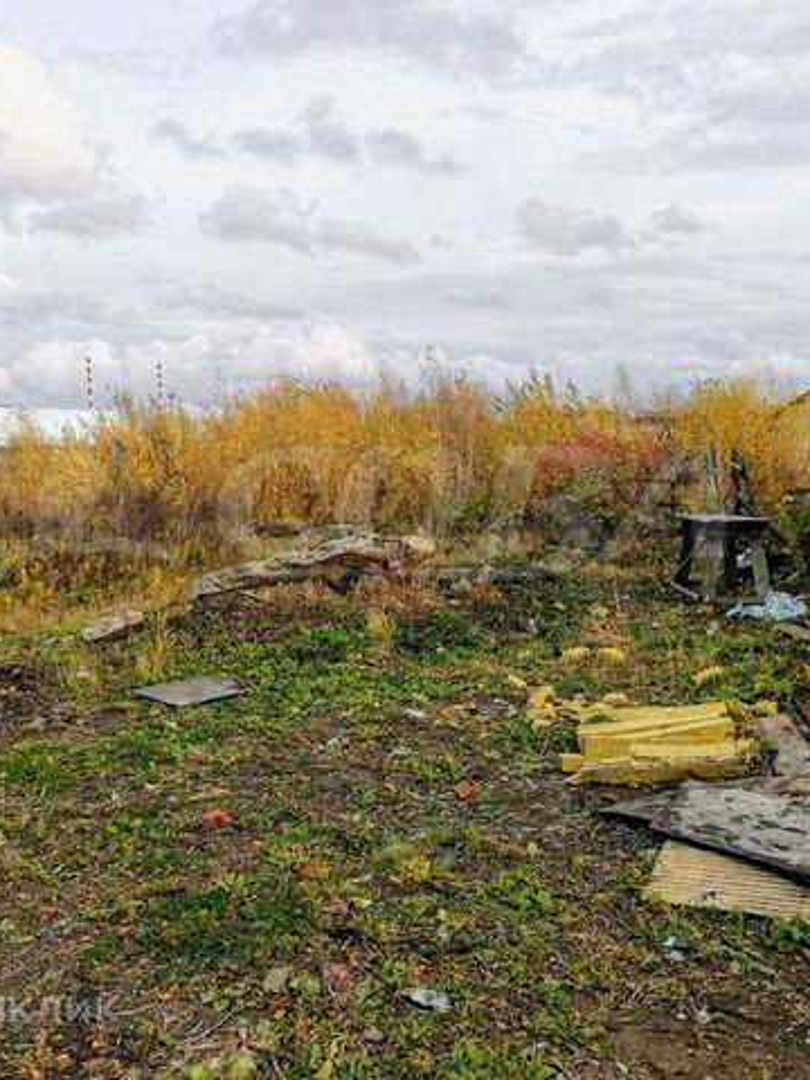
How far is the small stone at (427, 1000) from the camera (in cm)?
299.6
